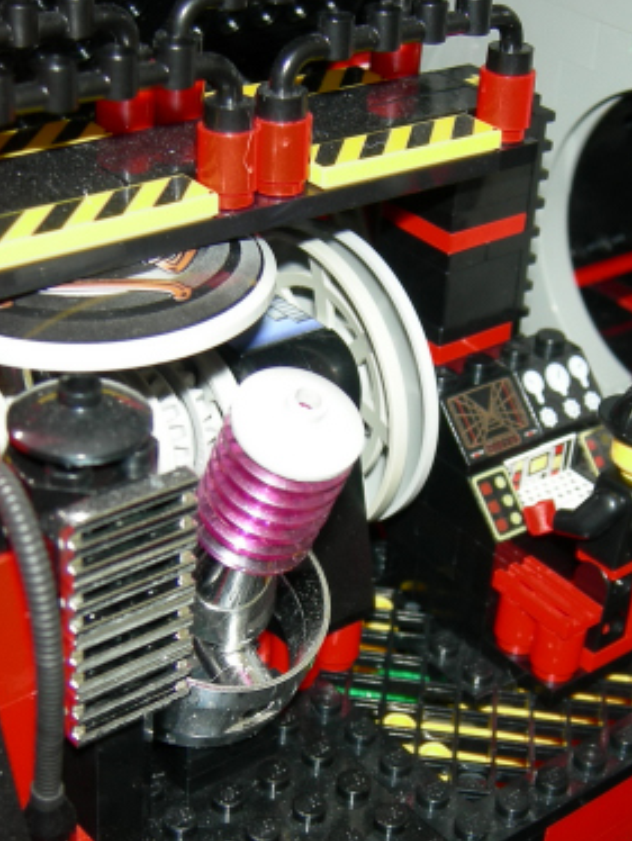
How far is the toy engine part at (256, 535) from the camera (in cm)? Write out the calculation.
Edge pixels: (298, 369), (224, 745)
True span ~ 4.7 cm
Apparent span = sqrt((298 - 224)**2 + (745 - 369)**2) = 383 px
Focal length ~ 1490 px
Depth = focal length * true span / apparent span = 1490 * 4.7 / 383 = 18.3 cm
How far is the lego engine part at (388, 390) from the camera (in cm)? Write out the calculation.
Edge pixels: (304, 224), (415, 497)
True span ~ 4.6 cm
Apparent span = sqrt((415 - 304)**2 + (497 - 224)**2) = 295 px
Depth = focal length * true span / apparent span = 1490 * 4.6 / 295 = 23.2 cm
